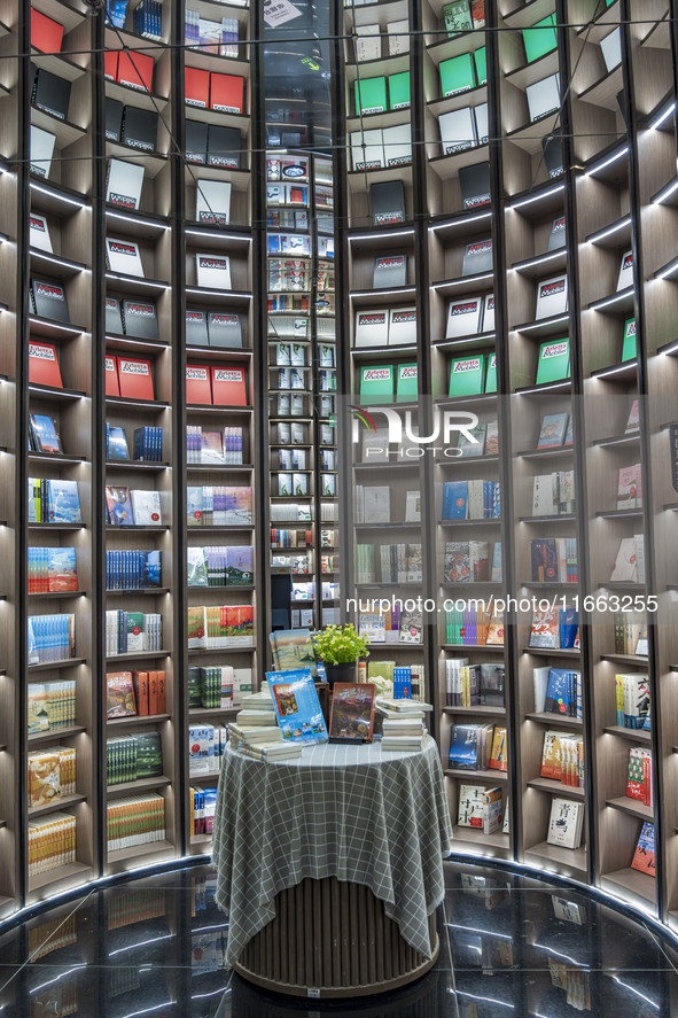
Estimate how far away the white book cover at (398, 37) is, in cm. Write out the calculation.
Opposite edges: (397, 21), (400, 54)
Actual span ≈ 17.2 cm
Span in pixels = √((400 - 397)² + (54 - 21)²) = 33 px
Focal length ≈ 750 px
Distance from the camera = focal length · actual span / span in pixels = 750 · 17.2 / 33 = 390.9 cm
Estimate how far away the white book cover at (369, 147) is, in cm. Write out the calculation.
Opposite edges: (367, 130), (367, 170)
Actual span ≈ 23.8 cm
Span in pixels = 170 - 130 = 40 px
Distance from the camera = focal length · actual span / span in pixels = 750 · 23.8 / 40 = 446.2 cm
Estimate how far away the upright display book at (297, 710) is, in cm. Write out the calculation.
Opposite edges: (288, 670), (306, 743)
Actual span ≈ 32.3 cm
Span in pixels = √((306 - 288)² + (743 - 670)²) = 75 px
Distance from the camera = focal length · actual span / span in pixels = 750 · 32.3 / 75 = 323.0 cm
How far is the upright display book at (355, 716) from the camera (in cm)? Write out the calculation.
Opposite edges: (352, 682), (352, 743)
Actual span ≈ 25.7 cm
Span in pixels = 743 - 682 = 61 px
Distance from the camera = focal length · actual span / span in pixels = 750 · 25.7 / 61 = 316.0 cm
